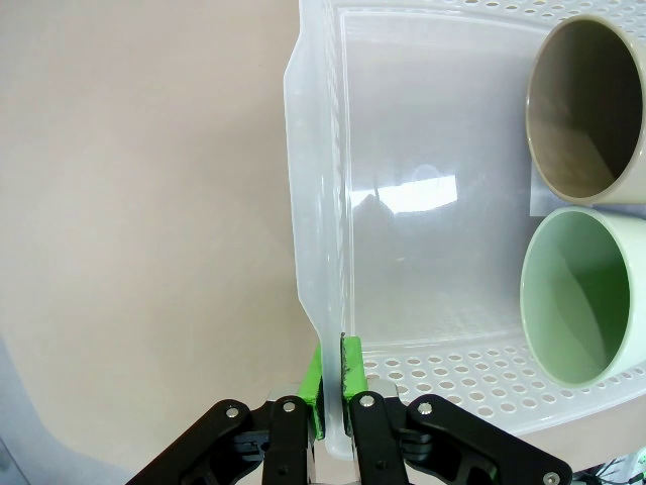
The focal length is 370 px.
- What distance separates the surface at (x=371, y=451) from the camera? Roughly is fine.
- Around 8cm.
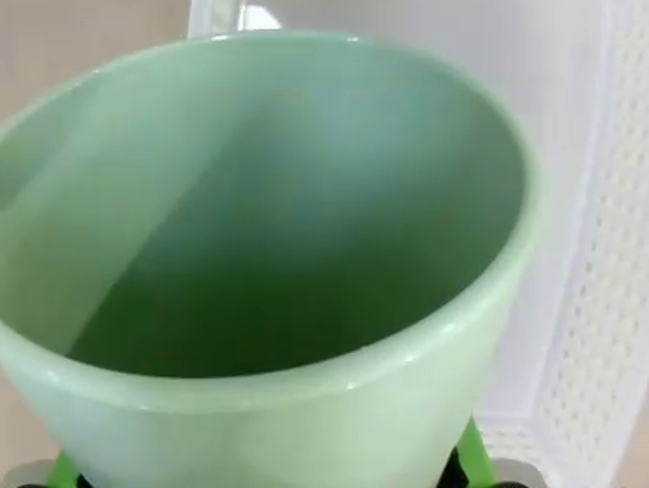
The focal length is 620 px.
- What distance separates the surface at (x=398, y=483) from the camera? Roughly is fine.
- Around 8cm.
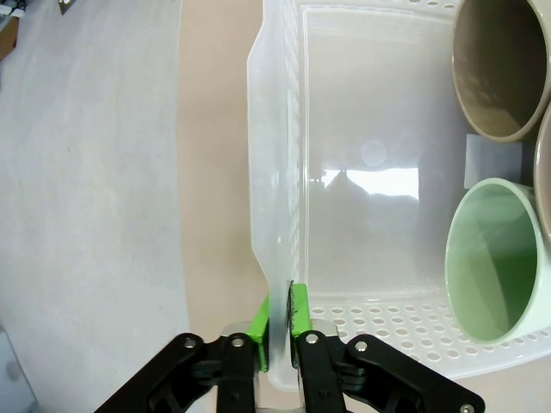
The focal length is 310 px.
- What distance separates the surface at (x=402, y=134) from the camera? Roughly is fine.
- Around 19cm.
